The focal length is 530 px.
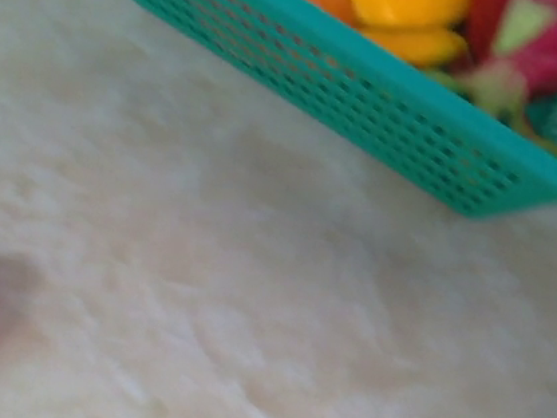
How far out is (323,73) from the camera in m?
0.29

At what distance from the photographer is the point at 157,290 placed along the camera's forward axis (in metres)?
0.28

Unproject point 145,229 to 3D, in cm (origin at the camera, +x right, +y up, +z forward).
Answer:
(-7.6, -1.2, 29.7)

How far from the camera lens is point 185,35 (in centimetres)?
35.9

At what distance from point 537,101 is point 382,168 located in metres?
0.11

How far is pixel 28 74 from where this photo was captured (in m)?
0.33

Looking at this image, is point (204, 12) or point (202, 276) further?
point (204, 12)

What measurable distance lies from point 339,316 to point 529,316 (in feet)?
0.39

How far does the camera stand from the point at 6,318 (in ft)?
0.86

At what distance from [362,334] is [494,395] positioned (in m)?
0.08

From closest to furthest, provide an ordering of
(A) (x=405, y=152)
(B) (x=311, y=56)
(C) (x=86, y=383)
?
(C) (x=86, y=383), (B) (x=311, y=56), (A) (x=405, y=152)

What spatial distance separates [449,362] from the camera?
29.8 centimetres

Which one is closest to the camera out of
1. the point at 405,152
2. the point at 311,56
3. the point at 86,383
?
the point at 86,383

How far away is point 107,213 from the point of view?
0.973 feet

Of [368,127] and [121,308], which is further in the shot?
[368,127]

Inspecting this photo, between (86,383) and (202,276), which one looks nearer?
(86,383)

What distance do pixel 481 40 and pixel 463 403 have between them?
0.696 ft

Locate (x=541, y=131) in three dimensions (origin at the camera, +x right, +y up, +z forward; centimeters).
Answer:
(17.0, 4.9, 35.7)

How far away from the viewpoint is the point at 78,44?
1.119 feet

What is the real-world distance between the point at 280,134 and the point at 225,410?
172mm

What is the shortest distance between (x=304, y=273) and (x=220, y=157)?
0.290 feet

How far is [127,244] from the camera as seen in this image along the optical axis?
29.1 centimetres

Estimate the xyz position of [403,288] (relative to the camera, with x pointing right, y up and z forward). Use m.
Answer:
(0.073, -0.047, 0.312)
